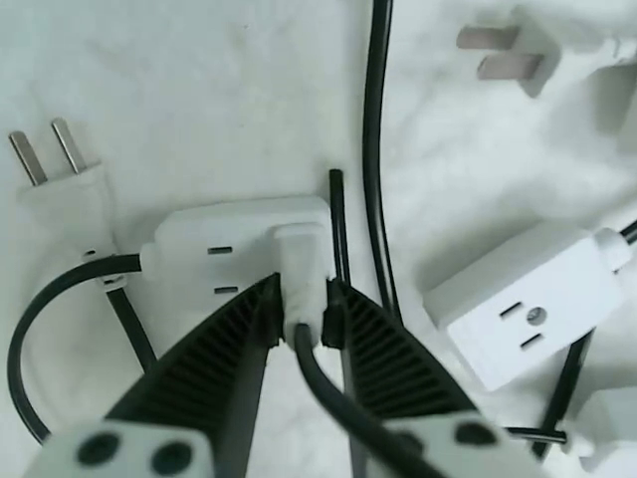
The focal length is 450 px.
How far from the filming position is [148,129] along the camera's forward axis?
12.7 cm

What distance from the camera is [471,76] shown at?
12.0 centimetres

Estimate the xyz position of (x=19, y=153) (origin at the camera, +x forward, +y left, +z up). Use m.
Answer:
(0.130, 0.084, 0.023)

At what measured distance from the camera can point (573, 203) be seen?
13.2 cm

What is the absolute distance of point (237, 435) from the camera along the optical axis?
0.09 m

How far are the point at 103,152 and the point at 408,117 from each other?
0.286 ft

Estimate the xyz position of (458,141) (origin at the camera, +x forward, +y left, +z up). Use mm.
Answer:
(126, -41, 25)

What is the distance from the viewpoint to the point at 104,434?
74 mm

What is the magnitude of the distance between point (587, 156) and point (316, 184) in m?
0.08

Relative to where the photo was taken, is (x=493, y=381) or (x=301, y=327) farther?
(x=493, y=381)

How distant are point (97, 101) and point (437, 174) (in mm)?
97

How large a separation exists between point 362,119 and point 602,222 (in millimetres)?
78

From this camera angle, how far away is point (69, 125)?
5.01 inches

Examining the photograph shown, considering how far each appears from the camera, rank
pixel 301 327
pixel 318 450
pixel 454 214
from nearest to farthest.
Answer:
pixel 301 327
pixel 454 214
pixel 318 450

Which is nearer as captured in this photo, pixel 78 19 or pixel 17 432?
pixel 78 19

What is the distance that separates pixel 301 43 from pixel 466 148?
53 mm

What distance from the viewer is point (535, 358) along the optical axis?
0.460 ft

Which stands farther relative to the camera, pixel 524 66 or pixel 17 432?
pixel 17 432

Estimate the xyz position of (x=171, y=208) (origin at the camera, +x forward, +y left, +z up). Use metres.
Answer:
(0.138, 0.043, 0.007)

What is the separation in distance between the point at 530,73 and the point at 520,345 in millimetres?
79

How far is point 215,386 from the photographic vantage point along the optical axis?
0.09m

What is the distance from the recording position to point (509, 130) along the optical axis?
124mm

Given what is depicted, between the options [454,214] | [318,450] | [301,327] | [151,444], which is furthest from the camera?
[318,450]
